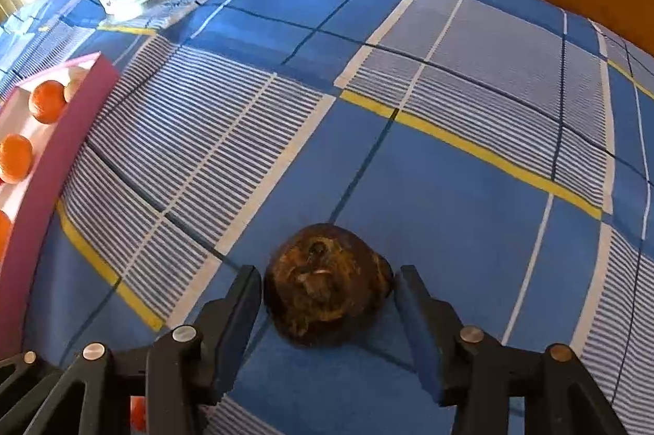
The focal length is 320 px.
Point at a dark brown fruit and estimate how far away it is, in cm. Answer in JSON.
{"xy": [326, 288], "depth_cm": 10.7}
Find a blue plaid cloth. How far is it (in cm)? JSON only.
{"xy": [437, 147], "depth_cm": 15.5}
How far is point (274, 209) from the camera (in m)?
0.149
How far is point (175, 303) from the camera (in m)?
0.130
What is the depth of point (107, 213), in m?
0.151
